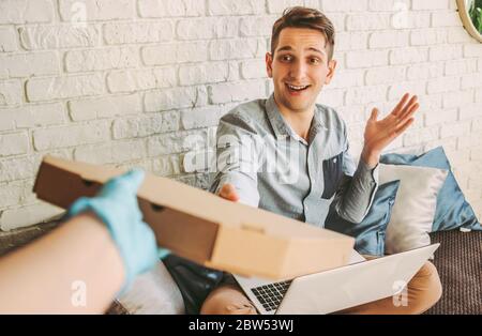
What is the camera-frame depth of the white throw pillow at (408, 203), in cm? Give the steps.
Edge pixels: (406, 165), (406, 251)
Actual size across the line of sight ≈ 33.3 cm
Size in pixels = 251 - 165 = 86 px
Focal length ≈ 490 px
Distance = focal length * actual size / size in pixels = 490 * 33.3 / 86 = 189.7 cm
